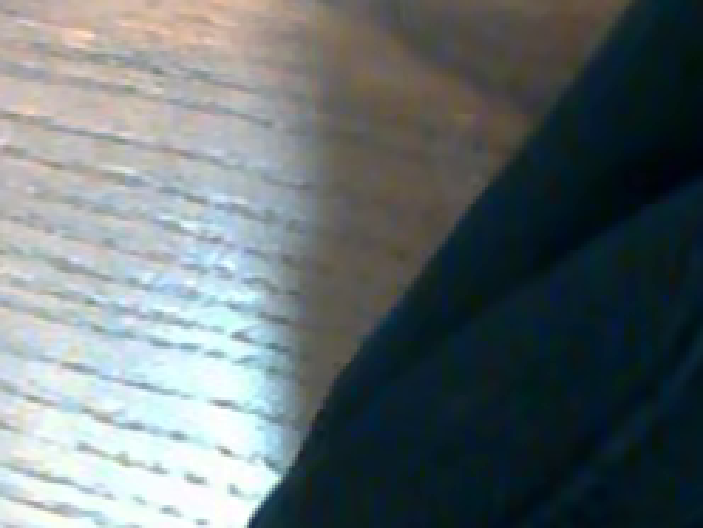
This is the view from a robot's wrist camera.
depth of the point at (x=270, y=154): 9 cm.
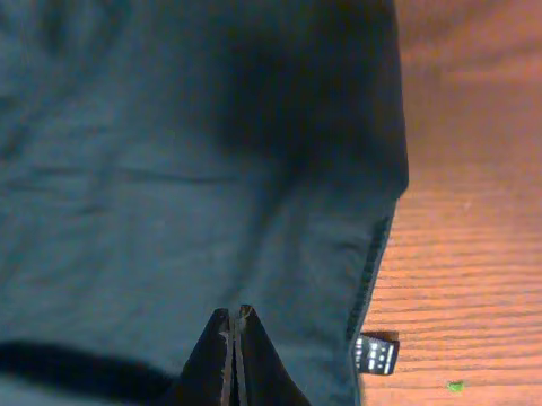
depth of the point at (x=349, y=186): 17 cm.
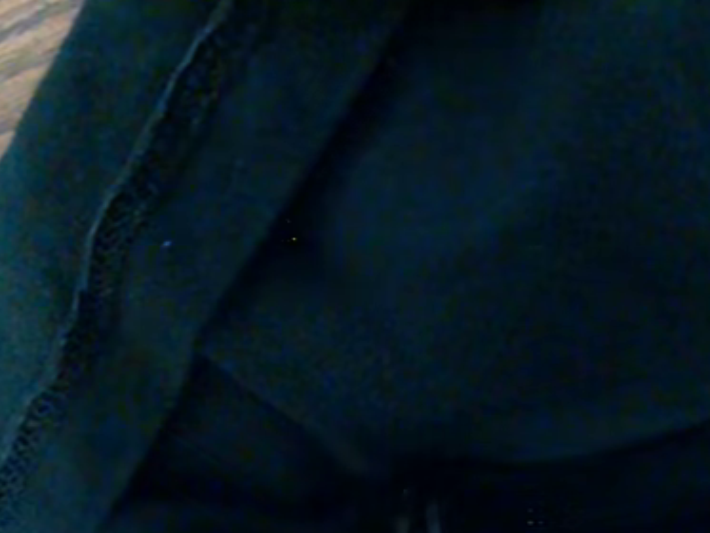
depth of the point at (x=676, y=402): 8 cm.
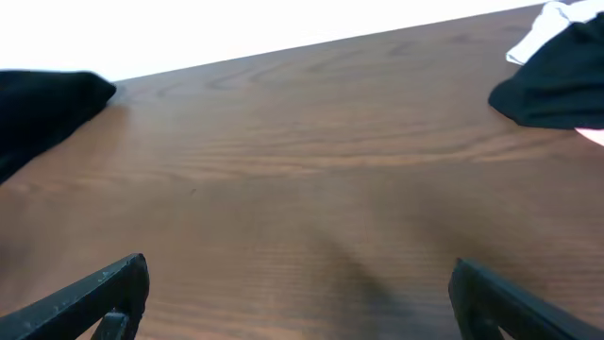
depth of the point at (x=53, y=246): 35 cm.
